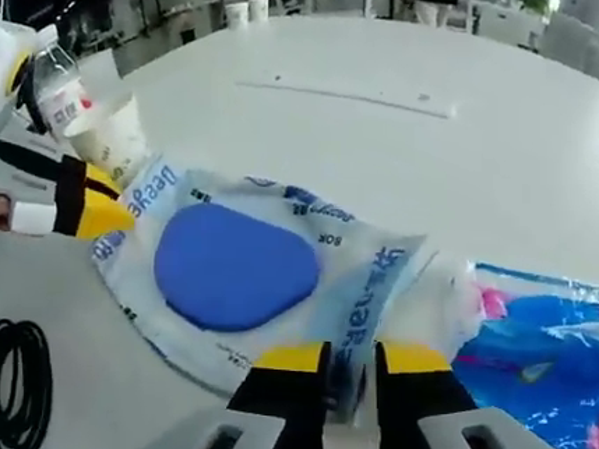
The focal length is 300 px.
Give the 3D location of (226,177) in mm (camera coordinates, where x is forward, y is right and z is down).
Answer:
(216, -55, -34)

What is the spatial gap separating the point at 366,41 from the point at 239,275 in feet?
1.790

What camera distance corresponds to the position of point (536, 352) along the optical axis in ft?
0.287

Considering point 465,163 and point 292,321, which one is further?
point 465,163

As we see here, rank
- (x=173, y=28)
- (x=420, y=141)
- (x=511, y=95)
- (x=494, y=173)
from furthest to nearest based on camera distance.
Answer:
1. (x=173, y=28)
2. (x=511, y=95)
3. (x=420, y=141)
4. (x=494, y=173)

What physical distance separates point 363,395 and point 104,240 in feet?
0.635

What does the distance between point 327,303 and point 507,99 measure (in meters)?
0.363

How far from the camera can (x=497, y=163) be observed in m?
0.207

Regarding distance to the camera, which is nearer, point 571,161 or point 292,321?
point 292,321

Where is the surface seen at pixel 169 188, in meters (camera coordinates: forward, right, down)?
(0.212, -0.101, -0.026)

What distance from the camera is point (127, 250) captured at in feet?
0.595

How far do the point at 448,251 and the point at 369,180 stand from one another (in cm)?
8.0

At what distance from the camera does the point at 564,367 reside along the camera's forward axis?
0.265ft

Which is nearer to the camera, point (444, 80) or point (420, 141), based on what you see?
point (420, 141)

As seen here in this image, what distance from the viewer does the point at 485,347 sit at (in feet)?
0.332

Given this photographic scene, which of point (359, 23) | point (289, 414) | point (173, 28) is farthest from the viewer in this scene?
point (173, 28)

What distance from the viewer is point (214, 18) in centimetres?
322.2

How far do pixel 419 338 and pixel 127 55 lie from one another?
5424 mm

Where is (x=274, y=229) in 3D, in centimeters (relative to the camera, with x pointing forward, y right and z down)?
(17.4, -1.5, 0.3)

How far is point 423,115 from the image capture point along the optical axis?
0.885 feet

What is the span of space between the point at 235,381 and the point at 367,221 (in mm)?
123

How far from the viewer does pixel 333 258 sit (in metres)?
0.156

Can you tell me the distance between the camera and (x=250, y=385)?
8.0cm
